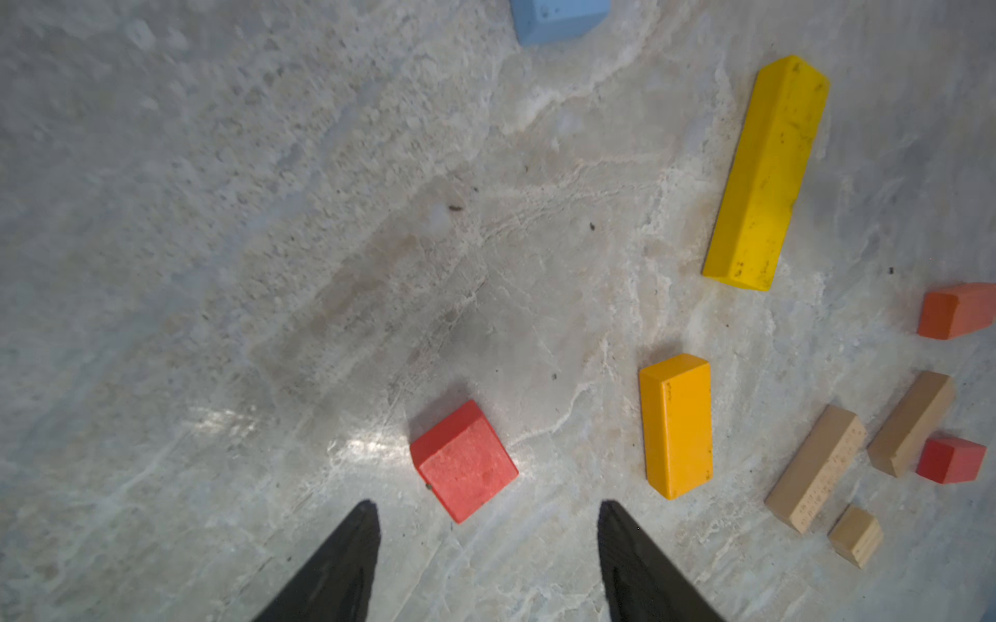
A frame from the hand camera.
### Along the direction of approach, how far does the small red block seen at column 461, row 458 lie ahead of the tips? Answer in cm.
2.8

### From the wrist camera's point of view, how high or low is the yellow block seen at column 793, row 87 relative to the gripper's aim? Answer in cm. Use signs: + is down.
-10.3

### gripper-frame offset to the blue block seen at column 541, row 27? Answer in cm. Positive means left and down and forward.
(-1.6, -11.5, +7.4)

